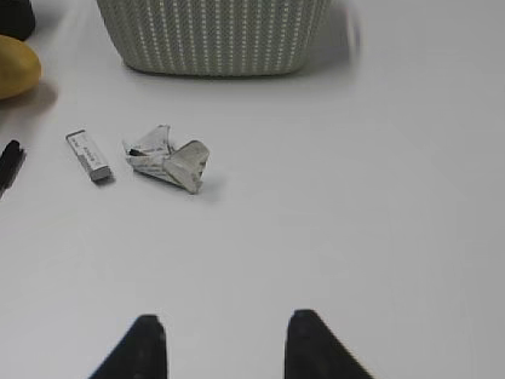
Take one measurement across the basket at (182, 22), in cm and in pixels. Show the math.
True size ≈ 18.0 cm
Edge pixels: (104, 22), (321, 22)
Apparent size = 321 − 104 = 217 px
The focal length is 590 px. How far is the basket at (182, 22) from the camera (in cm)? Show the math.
Distance from the camera = focal length × true size / apparent size = 590 × 18.0 / 217 = 48.9 cm
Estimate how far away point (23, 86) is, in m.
0.494
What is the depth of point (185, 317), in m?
0.384
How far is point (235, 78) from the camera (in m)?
0.536
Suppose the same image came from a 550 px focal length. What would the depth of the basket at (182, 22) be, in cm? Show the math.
Distance from the camera = focal length × true size / apparent size = 550 × 18.0 / 217 = 45.6 cm
